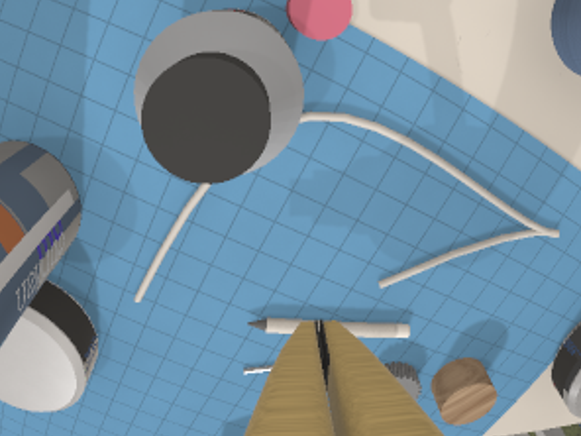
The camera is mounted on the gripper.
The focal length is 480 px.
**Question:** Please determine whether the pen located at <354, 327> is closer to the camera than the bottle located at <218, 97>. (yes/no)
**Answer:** No

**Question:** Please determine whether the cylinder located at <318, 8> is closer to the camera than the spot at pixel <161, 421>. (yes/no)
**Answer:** Yes

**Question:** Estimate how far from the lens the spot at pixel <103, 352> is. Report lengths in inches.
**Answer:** 10.3

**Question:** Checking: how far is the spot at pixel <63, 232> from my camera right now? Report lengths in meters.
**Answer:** 0.197

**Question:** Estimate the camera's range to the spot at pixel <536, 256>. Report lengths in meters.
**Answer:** 0.249

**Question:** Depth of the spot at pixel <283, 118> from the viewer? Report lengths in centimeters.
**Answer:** 12.8

